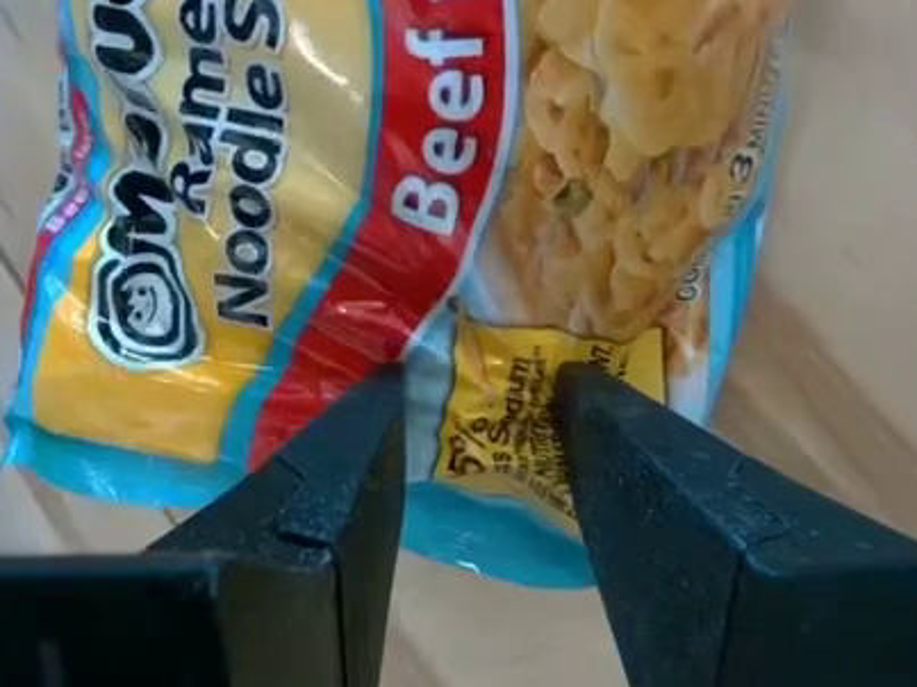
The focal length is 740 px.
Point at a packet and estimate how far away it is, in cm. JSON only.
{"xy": [419, 89], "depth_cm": 9.5}
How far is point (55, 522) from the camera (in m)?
0.21
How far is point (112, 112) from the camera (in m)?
0.10
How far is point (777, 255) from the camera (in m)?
0.12
